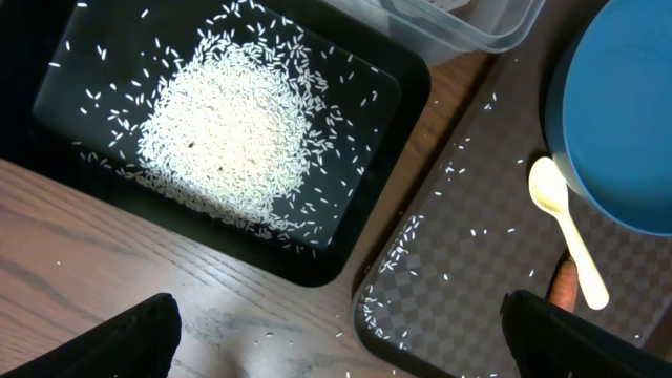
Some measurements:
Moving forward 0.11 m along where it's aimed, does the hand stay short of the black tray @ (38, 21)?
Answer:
Yes.
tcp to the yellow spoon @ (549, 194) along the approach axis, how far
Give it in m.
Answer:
0.191 m.
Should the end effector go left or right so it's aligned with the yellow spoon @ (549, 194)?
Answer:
Right.
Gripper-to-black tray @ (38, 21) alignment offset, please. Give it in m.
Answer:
0.204 m to the left, then 0.074 m up.
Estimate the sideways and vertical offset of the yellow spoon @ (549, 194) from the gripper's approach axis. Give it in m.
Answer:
0.183 m to the right, then 0.061 m down.
